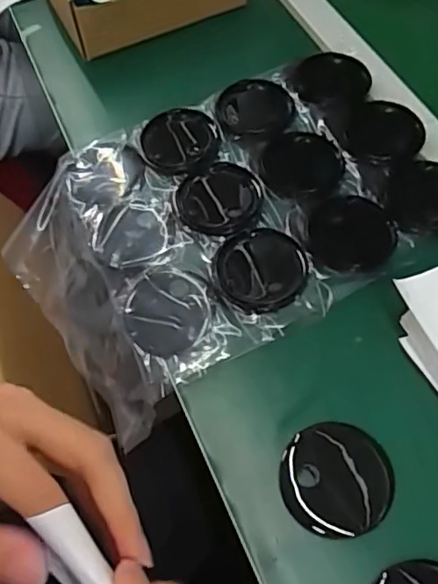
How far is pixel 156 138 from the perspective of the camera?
1.826 ft

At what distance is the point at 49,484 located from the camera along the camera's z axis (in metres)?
0.24

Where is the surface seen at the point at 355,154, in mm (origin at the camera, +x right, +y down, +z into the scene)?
(131, -132, 548)

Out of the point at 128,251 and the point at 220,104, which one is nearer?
the point at 128,251

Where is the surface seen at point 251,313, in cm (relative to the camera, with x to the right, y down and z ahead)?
(2.6, 1.7, 46.0)

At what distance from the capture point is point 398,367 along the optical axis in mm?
437

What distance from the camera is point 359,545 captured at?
1.232 ft

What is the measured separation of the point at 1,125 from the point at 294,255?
27.44 inches

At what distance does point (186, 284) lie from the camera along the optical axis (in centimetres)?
47.5

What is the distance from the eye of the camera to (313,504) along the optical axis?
0.39 meters

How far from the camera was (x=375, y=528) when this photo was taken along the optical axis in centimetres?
38.0

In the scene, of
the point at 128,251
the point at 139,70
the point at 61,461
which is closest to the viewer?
the point at 61,461

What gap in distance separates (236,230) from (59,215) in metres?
0.20

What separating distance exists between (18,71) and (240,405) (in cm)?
72.8

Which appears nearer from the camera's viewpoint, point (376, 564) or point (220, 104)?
point (376, 564)

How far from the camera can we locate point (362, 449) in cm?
40.6

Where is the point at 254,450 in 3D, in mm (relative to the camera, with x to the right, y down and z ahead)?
(26, 115, 408)

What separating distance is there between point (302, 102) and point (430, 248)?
0.20 metres

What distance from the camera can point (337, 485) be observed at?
0.39 meters

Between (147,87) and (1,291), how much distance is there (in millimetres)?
315

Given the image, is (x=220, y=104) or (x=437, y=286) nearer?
(x=437, y=286)

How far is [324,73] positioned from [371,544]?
1.481ft

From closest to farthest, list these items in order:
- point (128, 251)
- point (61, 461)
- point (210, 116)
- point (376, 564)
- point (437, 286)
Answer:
1. point (61, 461)
2. point (376, 564)
3. point (437, 286)
4. point (128, 251)
5. point (210, 116)
